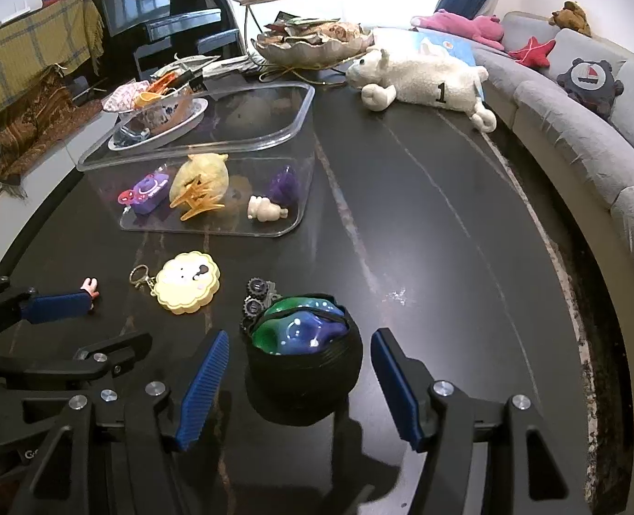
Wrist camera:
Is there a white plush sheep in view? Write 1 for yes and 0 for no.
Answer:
1
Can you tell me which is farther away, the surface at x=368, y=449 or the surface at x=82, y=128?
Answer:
the surface at x=82, y=128
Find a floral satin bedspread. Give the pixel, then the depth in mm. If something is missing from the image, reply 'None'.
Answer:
None
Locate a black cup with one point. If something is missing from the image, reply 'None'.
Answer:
x=306, y=373
